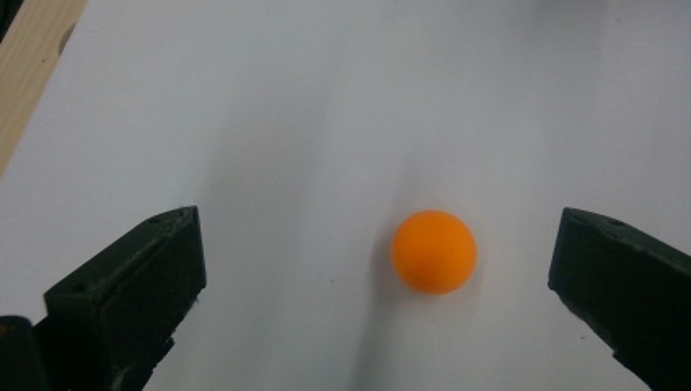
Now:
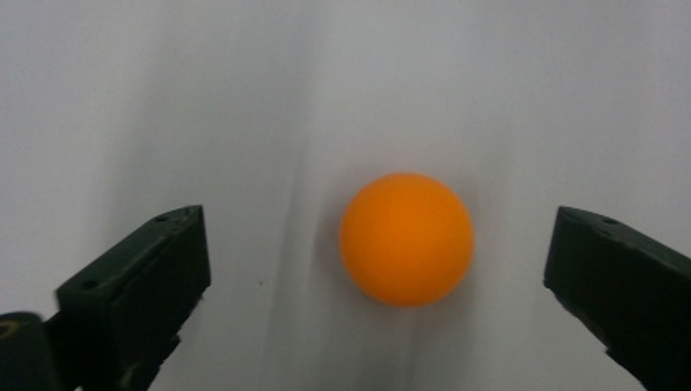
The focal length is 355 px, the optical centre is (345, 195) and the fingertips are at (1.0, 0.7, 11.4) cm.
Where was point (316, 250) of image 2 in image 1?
[371, 261]
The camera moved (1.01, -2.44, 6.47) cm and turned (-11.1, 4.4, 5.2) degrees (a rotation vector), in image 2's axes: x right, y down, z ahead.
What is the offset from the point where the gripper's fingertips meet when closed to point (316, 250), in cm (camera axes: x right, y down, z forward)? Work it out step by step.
Same point in image 1: (371, 261)
Lens distortion: small
Corrected for the turn = (371, 261) rotated by (11.1, -4.4, -5.2) degrees = (346, 190)
Parallax in y = 190 - 250 = -60 px
Pixels from centre = 190 - 195 = -5 px
Depth = (focal length × move down - pixels from centre × move ahead) / parallax = (355 × (-2.44) - (-5) × 6.47) / (-60) = (-866.2 - (-32.35)) / (-60) = -833.85 / (-60) = 13.9 cm
Right of the camera = (x - centre x) × depth / focal length = (316 - 345) × 13.9 / 355 = -1.1 cm
Down from the camera = (y - centre y) × depth / focal length = (250 - 195) × 13.9 / 355 = 2.2 cm
From the fingertips = (right, down, depth) - fingertips = (-1.1, 2.2, 13.9) - (1.0, 0.7, 11.4) = (-2.1, 1.5, 2.5) cm
Between the fingers? no
